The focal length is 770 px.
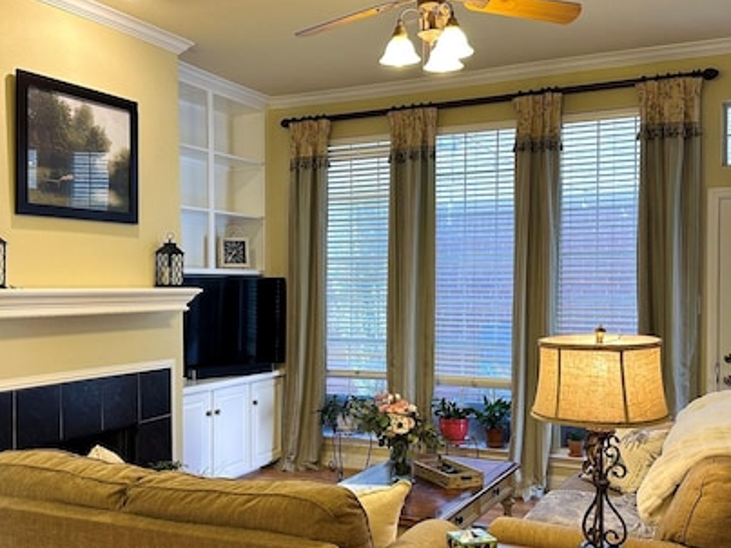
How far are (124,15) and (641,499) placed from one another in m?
3.59

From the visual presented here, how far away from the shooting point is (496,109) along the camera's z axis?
5605mm

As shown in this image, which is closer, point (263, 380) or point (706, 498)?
point (706, 498)

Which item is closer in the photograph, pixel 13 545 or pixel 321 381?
pixel 13 545

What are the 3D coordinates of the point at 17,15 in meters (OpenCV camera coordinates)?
(-1.70, -1.26, 3.77)

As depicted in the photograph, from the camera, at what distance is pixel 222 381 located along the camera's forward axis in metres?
5.47

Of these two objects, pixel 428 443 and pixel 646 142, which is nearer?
pixel 428 443

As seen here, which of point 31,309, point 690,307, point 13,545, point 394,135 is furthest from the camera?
point 394,135

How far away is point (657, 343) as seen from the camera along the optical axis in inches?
91.6

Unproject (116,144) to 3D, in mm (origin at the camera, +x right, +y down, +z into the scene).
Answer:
(-1395, -726, 4318)

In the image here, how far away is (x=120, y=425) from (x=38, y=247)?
110 cm

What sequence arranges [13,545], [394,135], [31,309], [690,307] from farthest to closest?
[394,135] → [690,307] → [31,309] → [13,545]

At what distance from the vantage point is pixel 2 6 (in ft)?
12.1

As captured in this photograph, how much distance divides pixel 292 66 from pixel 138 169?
4.92ft

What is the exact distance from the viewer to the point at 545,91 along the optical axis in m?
5.35

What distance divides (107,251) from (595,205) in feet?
10.5

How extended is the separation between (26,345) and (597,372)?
279cm

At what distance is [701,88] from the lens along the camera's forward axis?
5.00m

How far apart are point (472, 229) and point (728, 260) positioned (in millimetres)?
1688

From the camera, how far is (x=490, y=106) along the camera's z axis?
18.4 ft

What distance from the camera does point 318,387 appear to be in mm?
6052

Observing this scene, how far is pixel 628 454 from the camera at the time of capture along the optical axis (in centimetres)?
381

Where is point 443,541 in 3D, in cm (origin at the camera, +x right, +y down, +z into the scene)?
(25, 87, 249)
